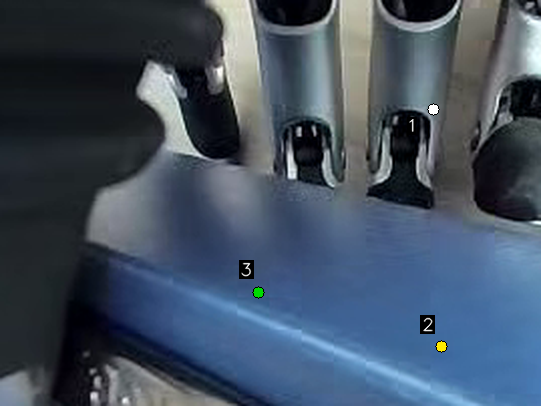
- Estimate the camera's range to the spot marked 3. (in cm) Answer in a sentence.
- The distance between the camera and the spot marked 3 comes out to 7.2 centimeters.
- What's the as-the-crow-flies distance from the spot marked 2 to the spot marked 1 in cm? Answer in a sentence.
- Measured in 3D, the distance from the spot marked 2 to the spot marked 1 is 8.5 centimeters.
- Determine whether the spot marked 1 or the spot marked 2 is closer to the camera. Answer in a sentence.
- Between the spot marked 2 and the spot marked 1, the nearer to the camera turns out to be the spot marked 2.
